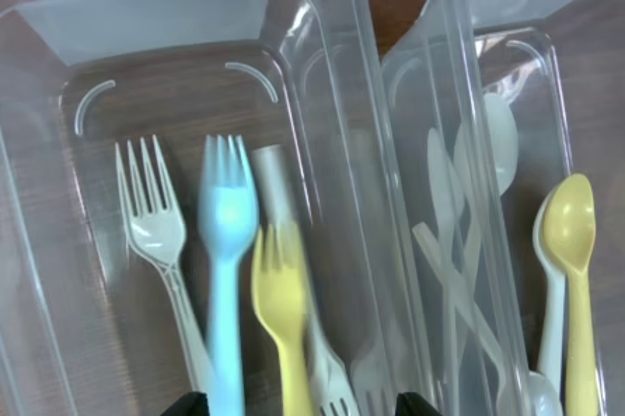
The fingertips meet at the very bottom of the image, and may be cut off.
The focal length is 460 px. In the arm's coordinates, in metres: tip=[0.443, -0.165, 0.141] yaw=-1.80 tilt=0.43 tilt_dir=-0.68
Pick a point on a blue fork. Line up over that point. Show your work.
Blue fork: at (229, 203)
Spot straight below the gripper: (251, 297)
Offset right in the picture ≈ -0.011 m
Offset up in the picture ≈ 0.049 m
Picture right, in the arm's axes = (cos(yaw), sin(yaw)) = (cos(-1.80), sin(-1.80)) = (-0.227, -0.974)
Picture up, in the arm's axes = (-sin(yaw), cos(yaw)) = (0.974, -0.227)
Move = offset right * picture right + offset up * picture up = -0.011 * (-0.227, -0.974) + 0.049 * (0.974, -0.227) = (0.050, 0.000) m
Target = tip + move = (0.443, -0.165) + (0.050, 0.000) = (0.493, -0.165) m
Distance to move = sqrt(0.050^2 + 0.000^2) = 0.050 m
Already lined up (within 0.02 m)? 0.050 >= 0.02, so no
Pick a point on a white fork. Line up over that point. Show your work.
White fork: at (152, 210)
Spot straight below the gripper: (251, 297)
Offset right in the picture ≈ -0.050 m
Offset up in the picture ≈ 0.045 m
Picture right, in the arm's axes = (cos(yaw), sin(yaw)) = (cos(-1.80), sin(-1.80)) = (-0.227, -0.974)
Picture up, in the arm's axes = (-sin(yaw), cos(yaw)) = (0.974, -0.227)
Move = offset right * picture right + offset up * picture up = -0.050 * (-0.227, -0.974) + 0.045 * (0.974, -0.227) = (0.055, 0.038) m
Target = tip + move = (0.443, -0.165) + (0.055, 0.038) = (0.498, -0.127) m
Distance to move = sqrt(0.055^2 + 0.038^2) = 0.067 m
Already lined up (within 0.02 m)? 0.067 >= 0.02, so no
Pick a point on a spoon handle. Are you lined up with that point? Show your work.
Spoon handle: at (580, 343)
Spot straight below the gripper: (251, 297)
Offset right in the picture ≈ 0.204 m
Offset up in the picture ≈ -0.035 m
Picture right, in the arm's axes = (cos(yaw), sin(yaw)) = (cos(-1.80), sin(-1.80)) = (-0.227, -0.974)
Picture up, in the arm's axes = (-sin(yaw), cos(yaw)) = (0.974, -0.227)
Move = offset right * picture right + offset up * picture up = 0.204 * (-0.227, -0.974) + (-0.035) * (0.974, -0.227) = (-0.080, -0.191) m
Target = tip + move = (0.443, -0.165) + (-0.080, -0.191) = (0.363, -0.356) m
Distance to move = sqrt((-0.080)^2 + (-0.191)^2) = 0.207 m
Lined up (within 0.02 m)? 0.207 >= 0.02, so no
